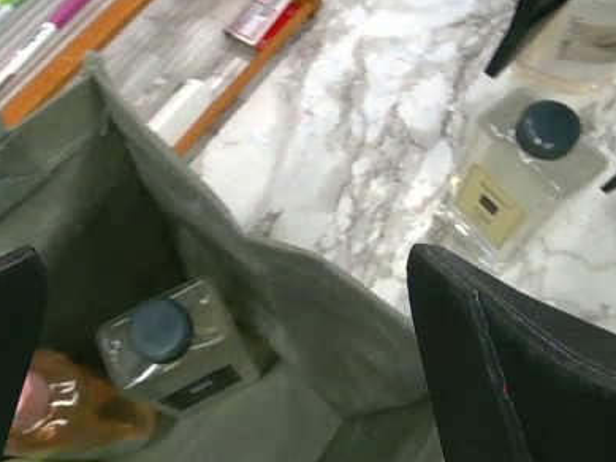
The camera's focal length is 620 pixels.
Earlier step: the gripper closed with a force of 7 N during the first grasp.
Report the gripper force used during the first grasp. 7 N
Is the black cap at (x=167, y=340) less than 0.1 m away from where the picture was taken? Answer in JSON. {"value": false}
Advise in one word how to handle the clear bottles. Gently
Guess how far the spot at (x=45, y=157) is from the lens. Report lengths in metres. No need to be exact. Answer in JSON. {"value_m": 0.26}
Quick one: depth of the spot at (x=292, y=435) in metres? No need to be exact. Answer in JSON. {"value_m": 0.48}
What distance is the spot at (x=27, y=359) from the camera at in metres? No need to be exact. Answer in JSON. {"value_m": 0.13}
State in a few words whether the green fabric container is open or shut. Open at the top
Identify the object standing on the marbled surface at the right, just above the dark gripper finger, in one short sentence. It is a clear square bottle with a dark round cap and a pale yellow label.
